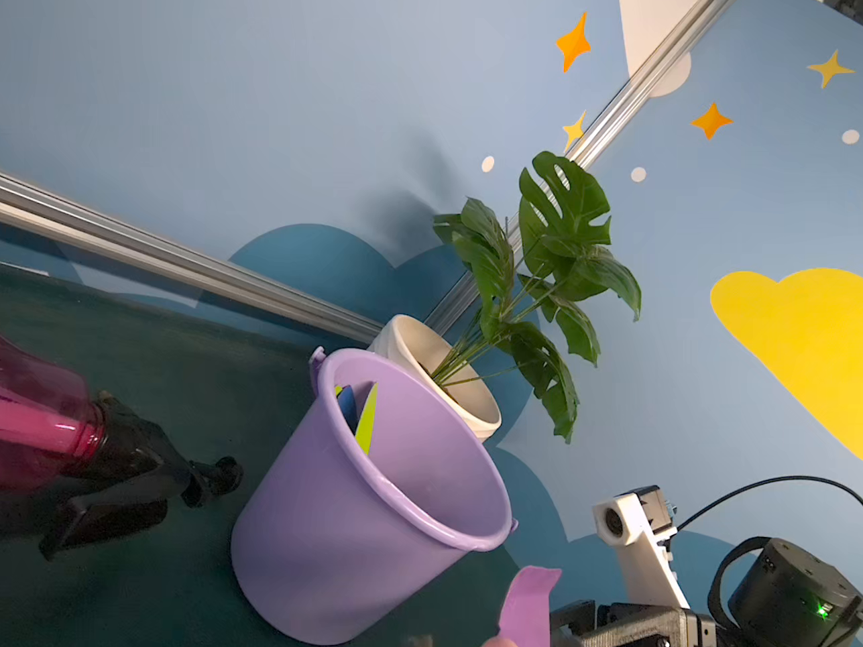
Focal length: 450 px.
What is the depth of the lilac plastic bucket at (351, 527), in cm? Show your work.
True span ≈ 15.5 cm
Edge pixels: (301, 421), (410, 595)
Span in the image = √((410 - 301)² + (595 - 421)²) = 205 px
Distance = focal length · true span / span in the image = 450 · 15.5 / 205 = 34.0 cm
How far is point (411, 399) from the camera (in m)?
0.475
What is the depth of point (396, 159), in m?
0.609
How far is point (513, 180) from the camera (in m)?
0.780
